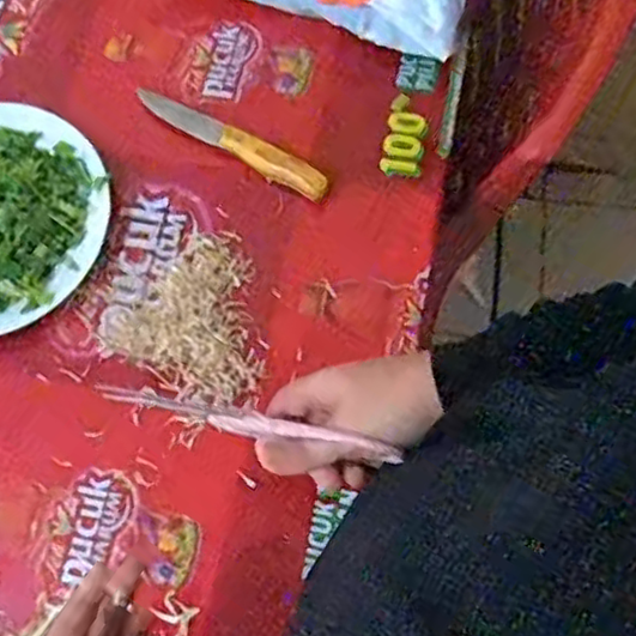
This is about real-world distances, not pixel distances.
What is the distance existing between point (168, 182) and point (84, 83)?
14.3 cm

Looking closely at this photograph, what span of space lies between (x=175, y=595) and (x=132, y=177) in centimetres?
35.5

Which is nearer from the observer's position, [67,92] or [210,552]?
[210,552]

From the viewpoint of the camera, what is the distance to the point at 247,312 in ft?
2.080

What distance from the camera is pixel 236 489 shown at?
0.589 m

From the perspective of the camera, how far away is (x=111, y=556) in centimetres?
57.1

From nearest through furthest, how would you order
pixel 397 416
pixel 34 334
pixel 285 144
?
1. pixel 397 416
2. pixel 34 334
3. pixel 285 144

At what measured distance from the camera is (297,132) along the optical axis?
710 mm

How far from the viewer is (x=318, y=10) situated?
70.7 cm

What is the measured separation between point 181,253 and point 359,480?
0.899ft

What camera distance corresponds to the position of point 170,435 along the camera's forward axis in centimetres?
60.0

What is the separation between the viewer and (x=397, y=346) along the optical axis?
2.052ft

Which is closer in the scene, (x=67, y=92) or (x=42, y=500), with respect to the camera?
(x=42, y=500)

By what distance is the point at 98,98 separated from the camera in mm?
720

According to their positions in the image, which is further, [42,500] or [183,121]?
[183,121]

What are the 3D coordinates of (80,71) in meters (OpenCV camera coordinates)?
(-0.227, -0.235, 0.732)

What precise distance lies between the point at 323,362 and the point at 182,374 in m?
0.113

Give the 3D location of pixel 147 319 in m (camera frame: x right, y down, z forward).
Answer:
(-0.140, 0.001, 0.630)

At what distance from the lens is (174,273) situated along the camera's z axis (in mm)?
646

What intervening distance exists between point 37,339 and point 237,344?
6.61 inches

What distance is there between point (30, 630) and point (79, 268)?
27.8 centimetres

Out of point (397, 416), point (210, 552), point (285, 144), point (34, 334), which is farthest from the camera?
point (285, 144)

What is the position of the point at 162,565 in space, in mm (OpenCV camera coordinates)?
(-116, 183, 569)
